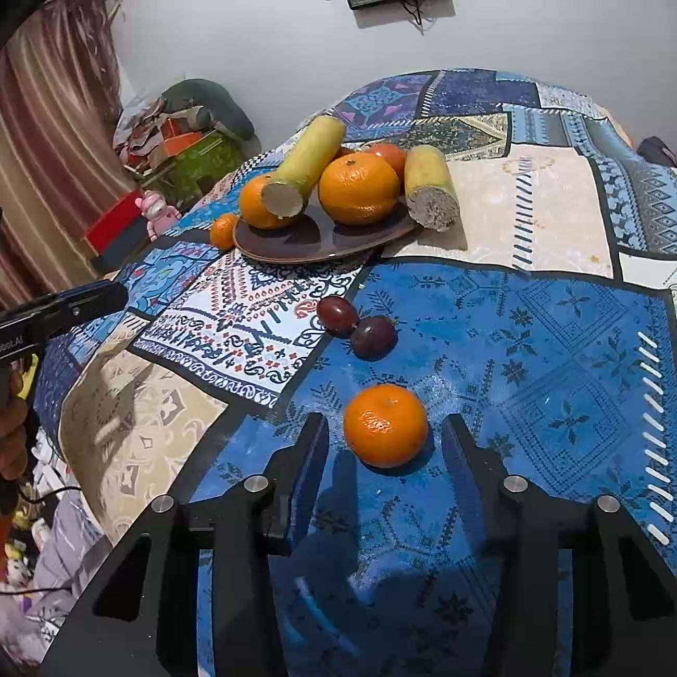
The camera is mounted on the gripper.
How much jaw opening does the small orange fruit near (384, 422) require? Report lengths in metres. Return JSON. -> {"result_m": 0.033}
